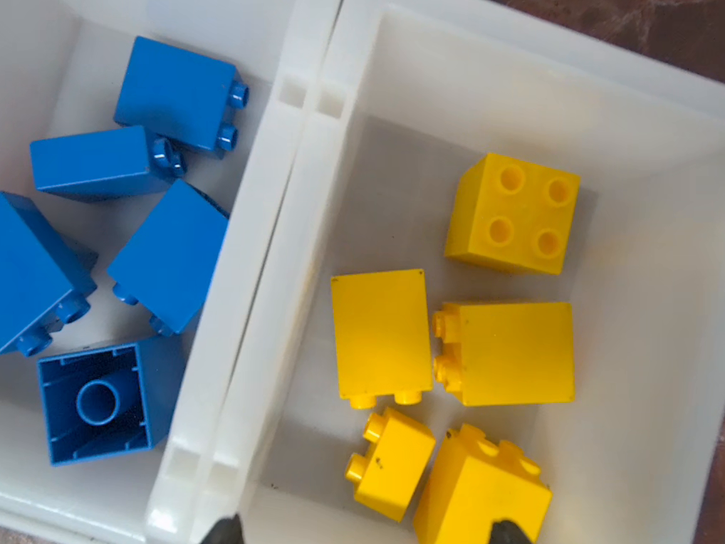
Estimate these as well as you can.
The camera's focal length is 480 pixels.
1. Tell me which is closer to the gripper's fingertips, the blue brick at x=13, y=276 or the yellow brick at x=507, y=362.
yellow brick
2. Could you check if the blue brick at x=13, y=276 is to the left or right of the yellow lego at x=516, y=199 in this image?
left
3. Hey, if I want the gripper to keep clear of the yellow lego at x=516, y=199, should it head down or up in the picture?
down
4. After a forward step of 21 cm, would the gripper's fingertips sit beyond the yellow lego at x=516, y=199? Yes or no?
Yes
